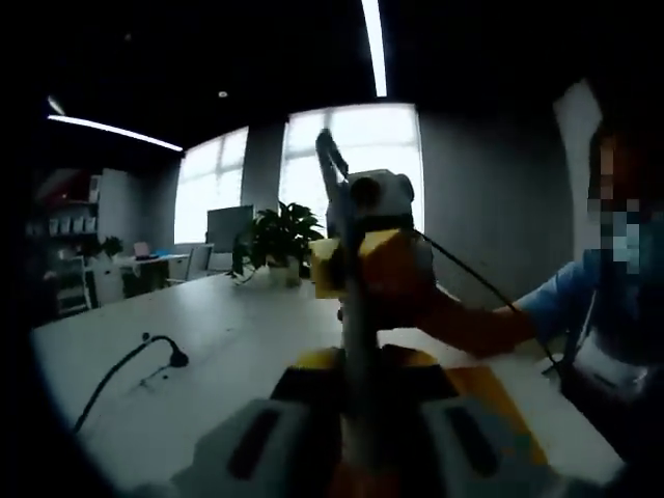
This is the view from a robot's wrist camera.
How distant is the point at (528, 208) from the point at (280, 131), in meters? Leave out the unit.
3.404
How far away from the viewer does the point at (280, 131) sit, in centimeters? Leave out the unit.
255.4
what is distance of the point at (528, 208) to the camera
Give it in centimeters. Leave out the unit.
200.9
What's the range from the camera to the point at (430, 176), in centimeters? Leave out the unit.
231.3
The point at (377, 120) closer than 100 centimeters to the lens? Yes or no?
No
